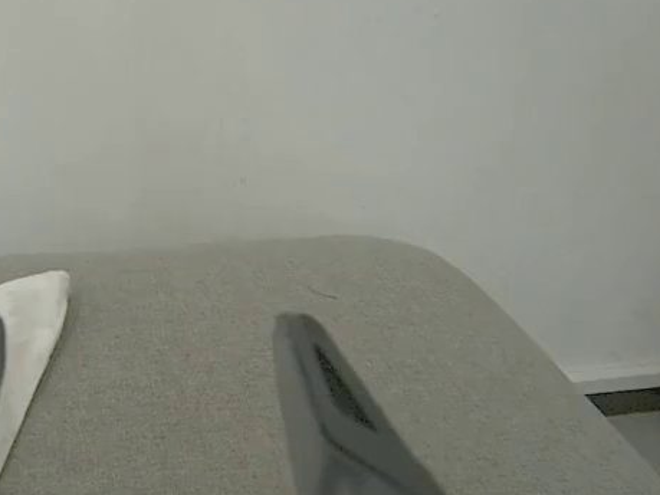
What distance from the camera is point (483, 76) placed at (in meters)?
0.65

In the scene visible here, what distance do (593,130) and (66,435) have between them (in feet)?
1.86

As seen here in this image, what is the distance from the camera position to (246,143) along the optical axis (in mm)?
601

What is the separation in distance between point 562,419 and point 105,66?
0.39m

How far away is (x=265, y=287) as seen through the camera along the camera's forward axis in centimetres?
45.8

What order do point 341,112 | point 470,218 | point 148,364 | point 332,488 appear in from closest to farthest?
point 332,488, point 148,364, point 341,112, point 470,218

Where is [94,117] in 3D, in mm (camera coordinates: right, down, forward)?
(-187, -105, 541)

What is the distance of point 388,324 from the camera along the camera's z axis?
44.9cm

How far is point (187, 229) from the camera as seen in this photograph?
0.63 meters

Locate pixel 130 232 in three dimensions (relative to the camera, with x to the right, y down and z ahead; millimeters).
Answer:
(-175, -13, 608)

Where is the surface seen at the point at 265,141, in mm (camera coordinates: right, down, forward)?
(-56, -90, 606)

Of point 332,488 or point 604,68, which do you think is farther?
point 604,68

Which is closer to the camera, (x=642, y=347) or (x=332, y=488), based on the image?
(x=332, y=488)

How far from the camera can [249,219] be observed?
642 millimetres

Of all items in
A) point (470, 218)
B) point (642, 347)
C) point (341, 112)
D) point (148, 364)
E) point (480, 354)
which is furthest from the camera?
point (642, 347)

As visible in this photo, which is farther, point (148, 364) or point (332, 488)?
point (148, 364)

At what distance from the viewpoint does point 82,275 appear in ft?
1.43

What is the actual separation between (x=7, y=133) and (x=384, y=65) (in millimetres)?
312

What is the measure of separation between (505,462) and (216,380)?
0.14 m

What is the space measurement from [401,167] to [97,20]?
0.987 ft

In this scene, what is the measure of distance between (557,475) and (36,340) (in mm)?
267

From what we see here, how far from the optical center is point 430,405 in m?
0.39

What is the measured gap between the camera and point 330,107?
0.61 meters
